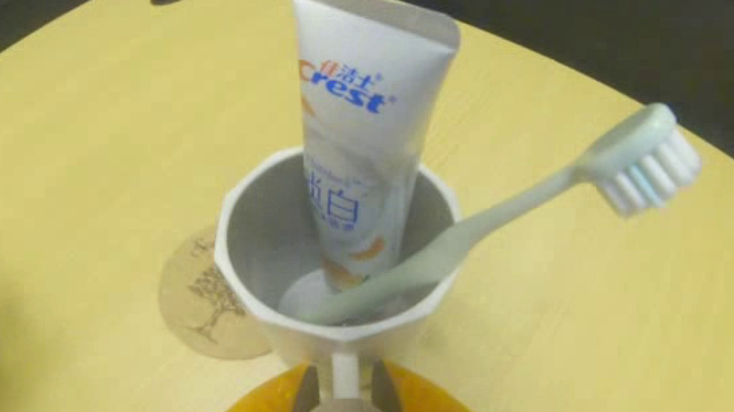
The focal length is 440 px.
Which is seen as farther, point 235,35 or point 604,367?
point 235,35

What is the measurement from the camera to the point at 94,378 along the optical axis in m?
0.20

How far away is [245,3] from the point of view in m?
0.44

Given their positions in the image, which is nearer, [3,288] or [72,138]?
[3,288]

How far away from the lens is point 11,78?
362 mm

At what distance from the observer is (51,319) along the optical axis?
216 millimetres

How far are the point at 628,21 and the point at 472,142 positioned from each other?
0.27m

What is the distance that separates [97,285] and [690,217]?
449 millimetres

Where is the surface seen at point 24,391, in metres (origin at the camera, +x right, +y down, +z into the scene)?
(-0.219, 0.142, 0.183)

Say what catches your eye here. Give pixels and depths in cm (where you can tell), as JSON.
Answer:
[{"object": "toothpaste", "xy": [362, 125]}, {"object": "toothbrush", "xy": [514, 208]}, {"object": "coaster", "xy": [203, 296], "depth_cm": 23.6}, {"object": "cup", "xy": [272, 244]}]

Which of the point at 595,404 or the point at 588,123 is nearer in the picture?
the point at 595,404

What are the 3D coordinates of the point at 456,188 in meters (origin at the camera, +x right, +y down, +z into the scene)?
(0.062, -0.013, 0.291)

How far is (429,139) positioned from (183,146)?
0.627 feet

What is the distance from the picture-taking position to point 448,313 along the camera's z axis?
0.779ft

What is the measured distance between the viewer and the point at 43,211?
263mm

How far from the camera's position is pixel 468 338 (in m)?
0.23

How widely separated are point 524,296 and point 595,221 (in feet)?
0.29

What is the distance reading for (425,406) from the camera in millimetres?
108
